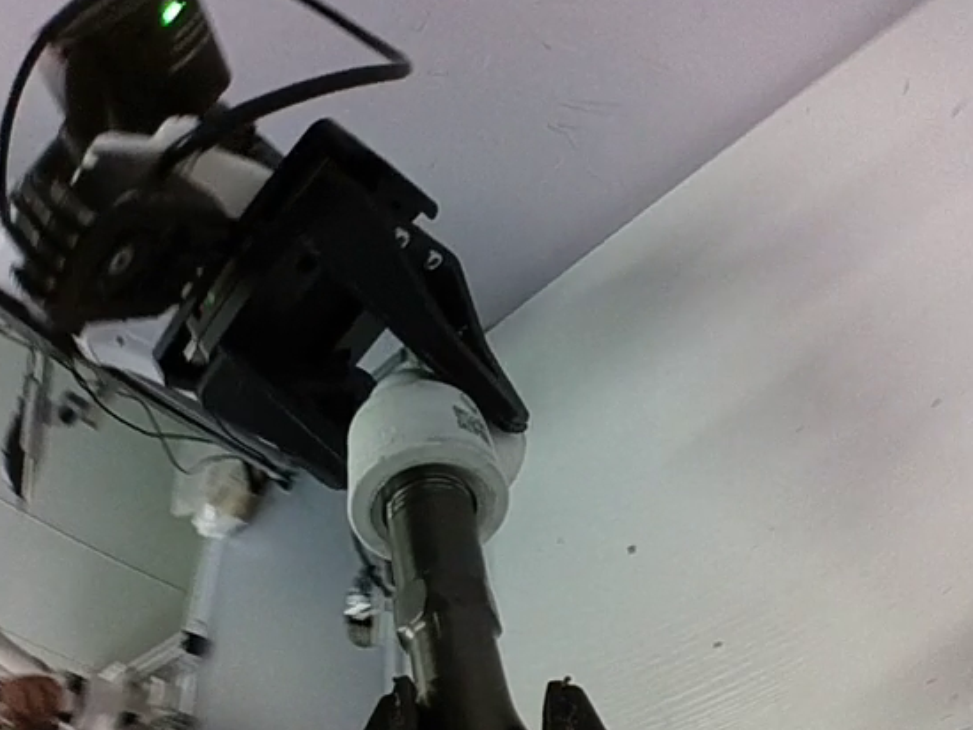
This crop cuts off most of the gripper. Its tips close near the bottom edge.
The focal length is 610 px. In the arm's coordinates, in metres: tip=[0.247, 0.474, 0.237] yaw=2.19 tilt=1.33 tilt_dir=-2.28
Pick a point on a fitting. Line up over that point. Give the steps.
Fitting: at (429, 452)
Going straight down, the gripper lands at: (491, 715)
Offset right in the image ≈ -0.007 m
Offset up in the image ≈ 0.055 m
Image right, in the arm's axes = (cos(yaw), sin(yaw)) = (cos(2.19), sin(2.19)) = (-0.580, 0.814)
Image up, in the arm's axes = (-sin(yaw), cos(yaw)) = (-0.814, -0.580)
Move = offset right × image right + offset up × image up = -0.007 × (-0.580, 0.814) + 0.055 × (-0.814, -0.580) = (-0.041, -0.038) m
New position = tip + move = (0.247, 0.474) + (-0.041, -0.038) = (0.206, 0.436) m
Distance to move = √((-0.041)² + (-0.038)²) = 0.056 m
Lined up before moving (within 0.02 m)? 0.056 ≥ 0.02, so no
